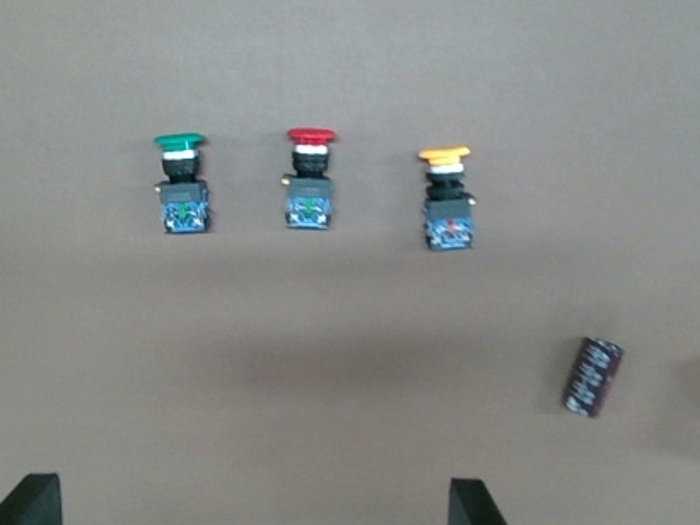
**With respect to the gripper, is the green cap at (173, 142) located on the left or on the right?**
left

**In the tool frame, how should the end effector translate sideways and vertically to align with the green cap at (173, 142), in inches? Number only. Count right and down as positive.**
(-3.5, -4.2)

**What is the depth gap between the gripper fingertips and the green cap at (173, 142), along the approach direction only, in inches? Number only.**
14.6

